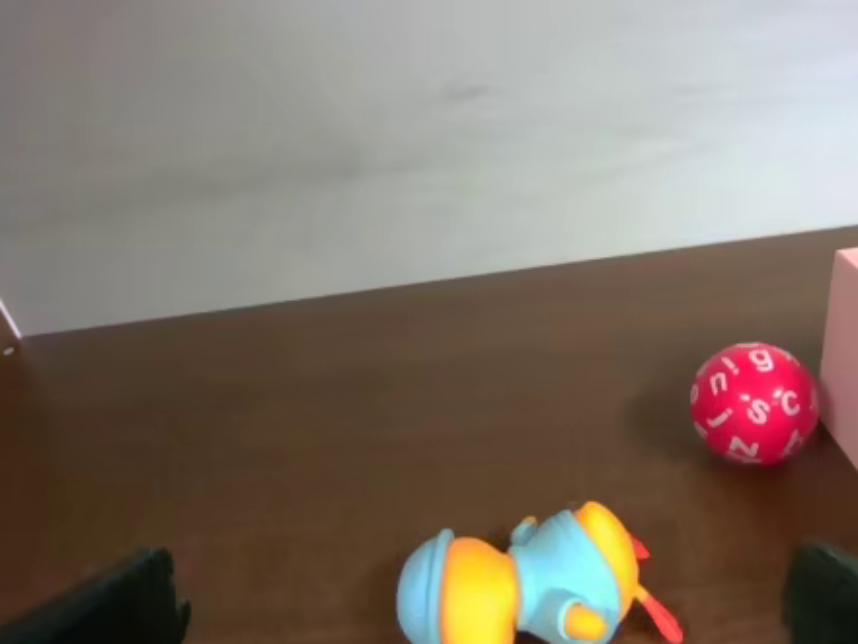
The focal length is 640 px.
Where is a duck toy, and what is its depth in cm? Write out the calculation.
Pixel: (554, 588)
Endpoints: (399, 609), (638, 572)
Apparent size = sqrt((638 - 399)^2 + (609 - 572)^2) = 242 px
Real size: about 9.9 cm
Distance = focal length * real size / apparent size = 640 * 9.9 / 242 = 26.2 cm
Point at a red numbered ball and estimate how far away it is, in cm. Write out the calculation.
Pixel: (753, 389)
Endpoints: (691, 403), (816, 403)
Apparent size = 816 - 691 = 125 px
Real size: about 6.1 cm
Distance = focal length * real size / apparent size = 640 * 6.1 / 125 = 31.2 cm
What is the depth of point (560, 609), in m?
0.241
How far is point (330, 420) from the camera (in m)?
0.450
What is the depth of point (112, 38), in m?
0.552
